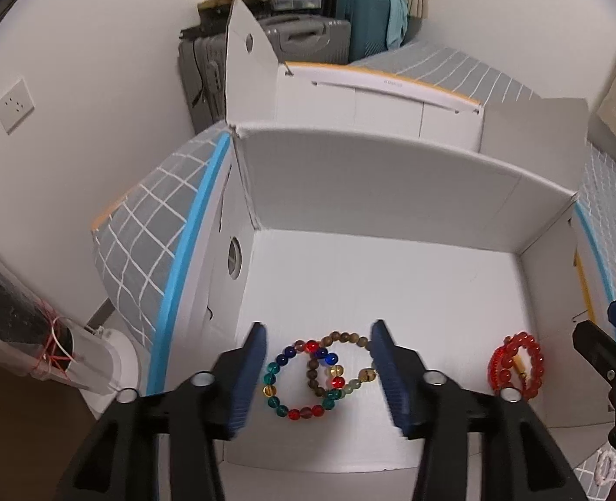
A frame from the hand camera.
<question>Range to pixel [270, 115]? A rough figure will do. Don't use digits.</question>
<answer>Twelve inches</answer>
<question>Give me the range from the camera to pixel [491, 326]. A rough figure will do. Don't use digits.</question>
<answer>Nine inches</answer>
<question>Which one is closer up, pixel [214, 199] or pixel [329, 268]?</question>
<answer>Pixel [214, 199]</answer>
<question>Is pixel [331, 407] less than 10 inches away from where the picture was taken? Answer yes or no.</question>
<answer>Yes</answer>
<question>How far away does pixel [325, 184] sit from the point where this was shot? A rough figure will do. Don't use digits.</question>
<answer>Eight inches</answer>
